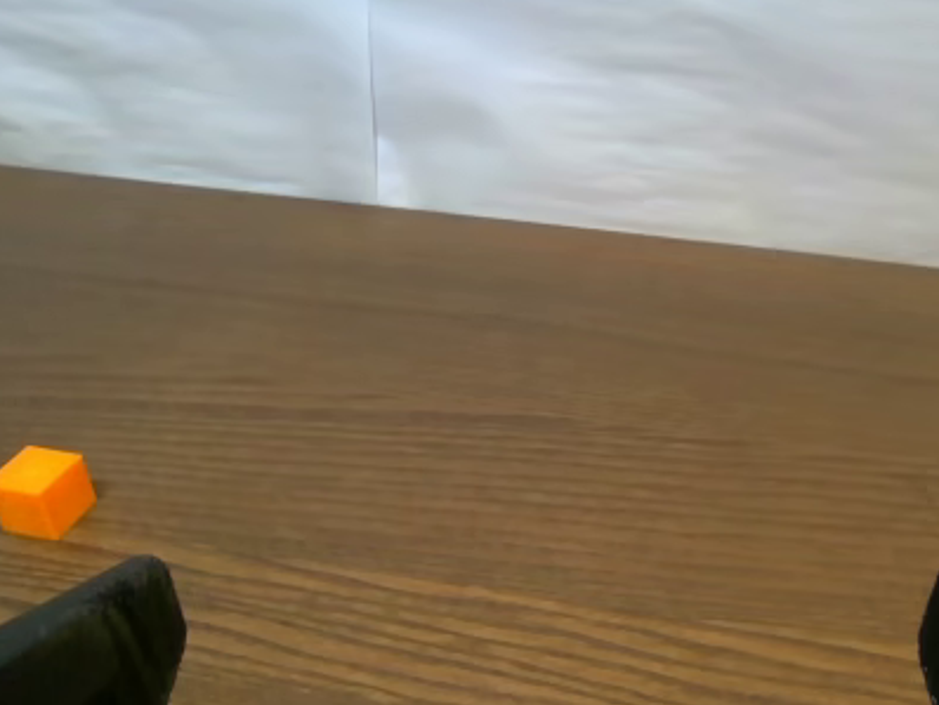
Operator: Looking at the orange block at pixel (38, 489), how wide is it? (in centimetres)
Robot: ~4.2 centimetres
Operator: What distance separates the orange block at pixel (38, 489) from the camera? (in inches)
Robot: ~12.2 inches
